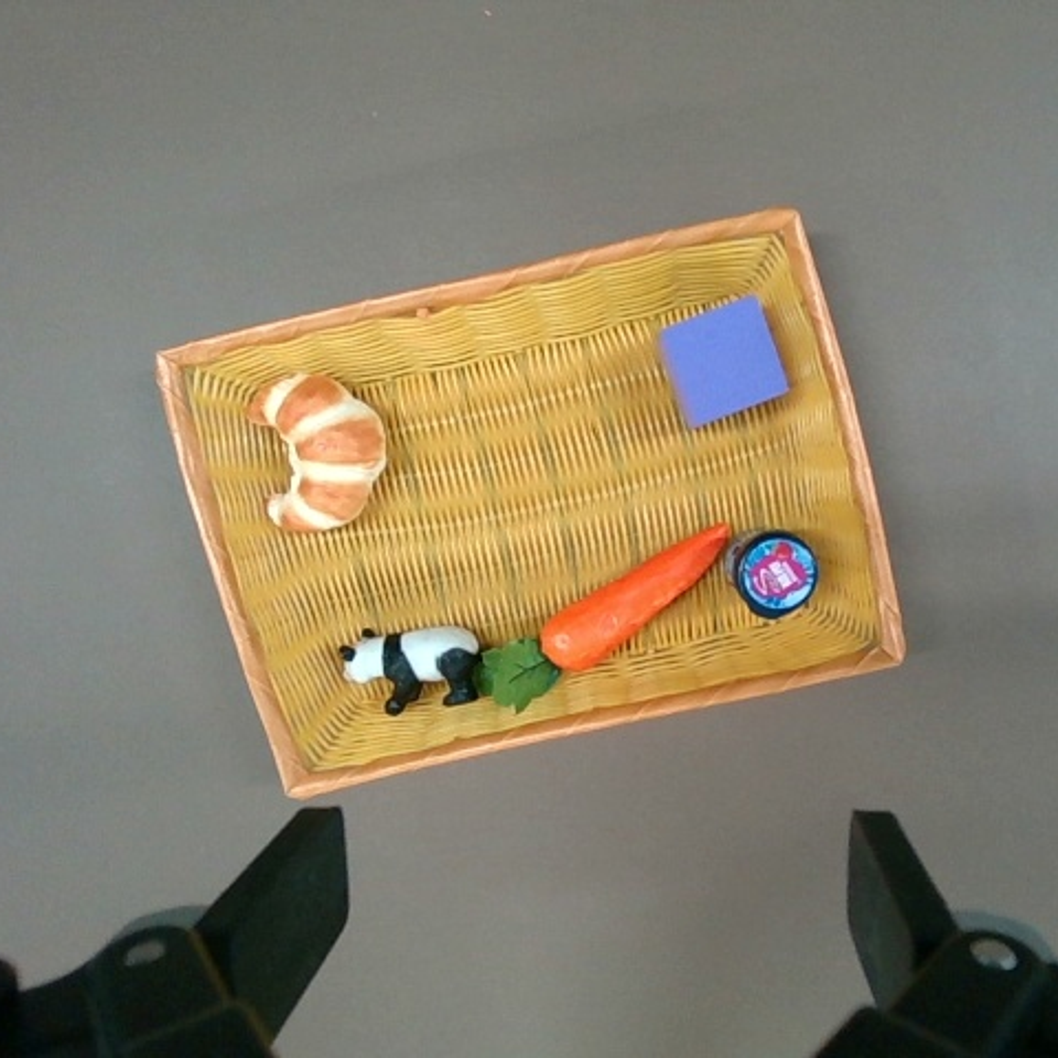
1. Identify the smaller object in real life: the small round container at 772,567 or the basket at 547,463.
small round container
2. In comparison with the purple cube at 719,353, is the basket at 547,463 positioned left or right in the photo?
left
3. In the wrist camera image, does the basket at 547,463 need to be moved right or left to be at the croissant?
left
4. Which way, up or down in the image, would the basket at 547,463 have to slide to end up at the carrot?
down
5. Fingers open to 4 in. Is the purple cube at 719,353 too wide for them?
No.
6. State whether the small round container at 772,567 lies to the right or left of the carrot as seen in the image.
right
